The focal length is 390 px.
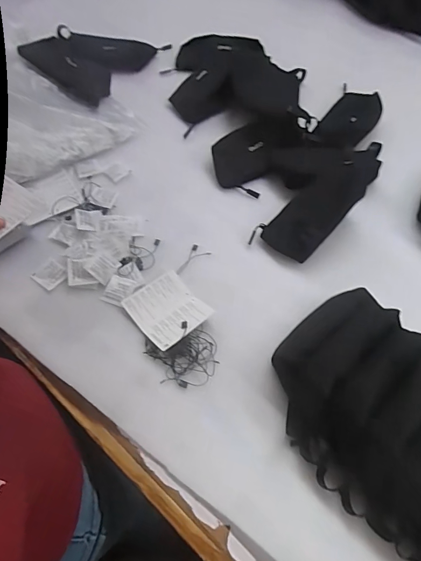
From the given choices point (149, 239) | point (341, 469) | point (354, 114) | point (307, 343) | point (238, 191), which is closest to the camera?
point (341, 469)

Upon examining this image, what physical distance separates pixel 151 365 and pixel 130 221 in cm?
23.2

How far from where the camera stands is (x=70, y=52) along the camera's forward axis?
735mm

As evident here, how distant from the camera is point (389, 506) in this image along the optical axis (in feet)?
1.358

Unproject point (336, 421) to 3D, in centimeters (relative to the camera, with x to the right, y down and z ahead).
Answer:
(14.0, 15.7, 43.2)

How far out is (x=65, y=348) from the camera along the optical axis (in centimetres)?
50.2

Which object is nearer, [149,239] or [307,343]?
[307,343]

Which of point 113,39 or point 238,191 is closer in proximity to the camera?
point 238,191

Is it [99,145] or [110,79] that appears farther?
[110,79]

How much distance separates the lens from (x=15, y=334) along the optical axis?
508 mm

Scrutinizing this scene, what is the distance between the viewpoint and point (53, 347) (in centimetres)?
50.1

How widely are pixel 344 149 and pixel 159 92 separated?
0.382 m

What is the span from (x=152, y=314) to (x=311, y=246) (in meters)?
0.262

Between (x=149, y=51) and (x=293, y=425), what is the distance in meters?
0.794

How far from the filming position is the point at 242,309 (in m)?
0.544

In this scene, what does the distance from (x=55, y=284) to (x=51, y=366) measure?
11.9cm

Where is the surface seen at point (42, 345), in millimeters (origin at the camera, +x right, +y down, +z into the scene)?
(-217, 84, 502)

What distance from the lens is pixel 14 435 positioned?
0.375 meters

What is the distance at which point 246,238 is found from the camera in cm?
61.6

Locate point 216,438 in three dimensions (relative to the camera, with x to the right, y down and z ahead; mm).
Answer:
(8, 192, 473)

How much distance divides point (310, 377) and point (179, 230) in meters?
0.303

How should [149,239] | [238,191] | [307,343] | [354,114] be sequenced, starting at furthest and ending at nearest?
1. [354,114]
2. [238,191]
3. [149,239]
4. [307,343]

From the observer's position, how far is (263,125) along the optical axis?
2.293ft
